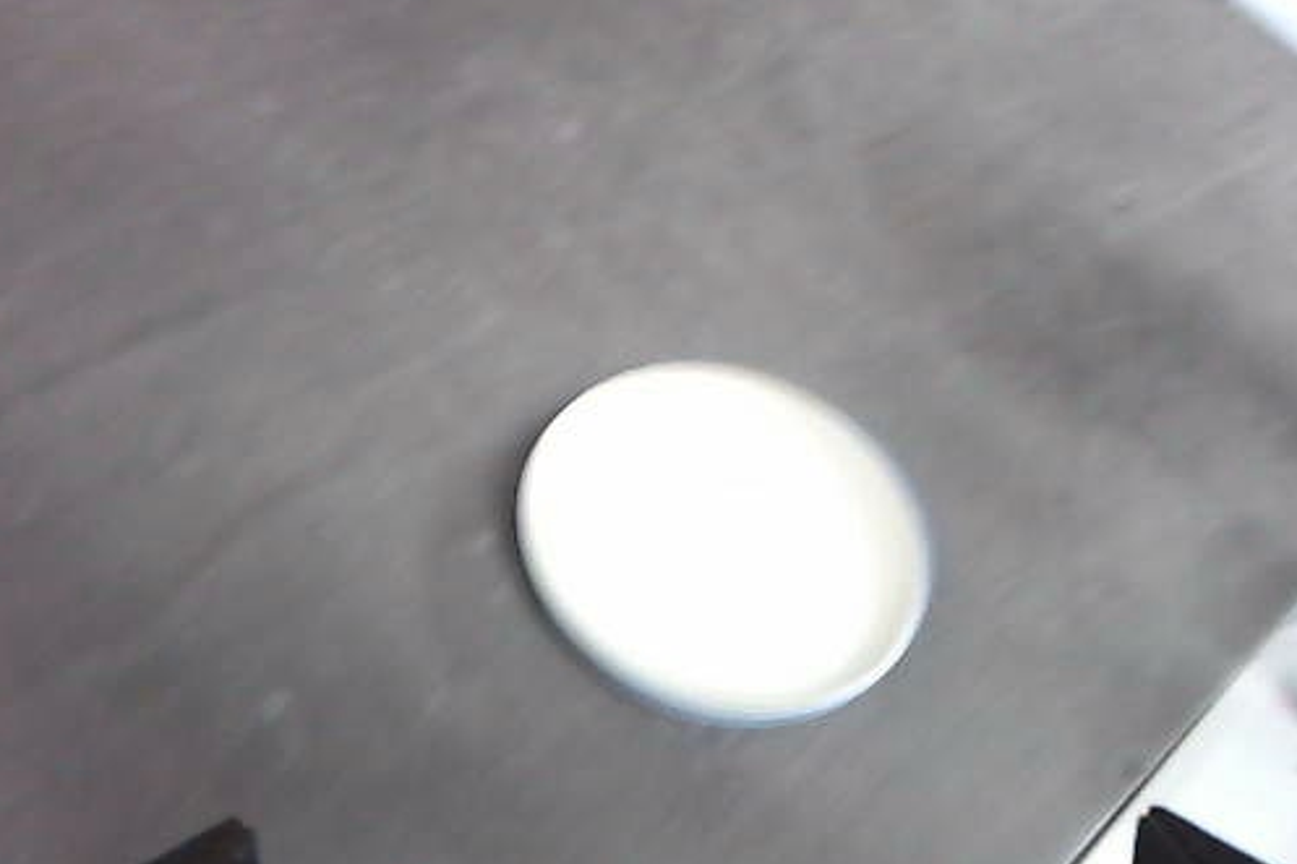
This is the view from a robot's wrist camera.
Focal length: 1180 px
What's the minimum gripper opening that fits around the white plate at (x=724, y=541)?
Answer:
About 0.207 m
